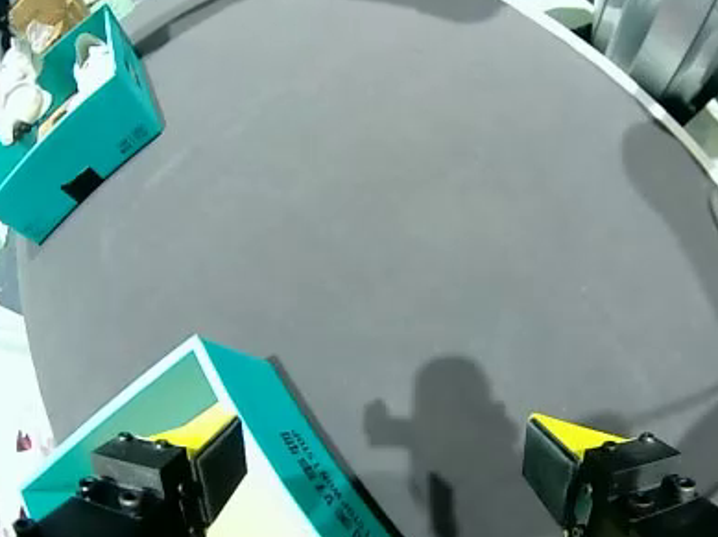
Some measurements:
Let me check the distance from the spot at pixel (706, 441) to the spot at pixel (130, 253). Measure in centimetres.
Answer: It comes to 74.8 centimetres.
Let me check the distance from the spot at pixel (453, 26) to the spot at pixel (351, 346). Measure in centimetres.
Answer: It comes to 50.7 centimetres.
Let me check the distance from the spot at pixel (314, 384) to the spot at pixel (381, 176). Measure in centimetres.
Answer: It comes to 24.0 centimetres.
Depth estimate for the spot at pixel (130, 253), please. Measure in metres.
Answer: The spot at pixel (130, 253) sits about 0.460 metres away.
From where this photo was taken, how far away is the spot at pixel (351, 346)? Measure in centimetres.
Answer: Depth: 37.8 centimetres.
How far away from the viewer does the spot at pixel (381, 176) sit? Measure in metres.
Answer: The spot at pixel (381, 176) sits about 0.439 metres away.
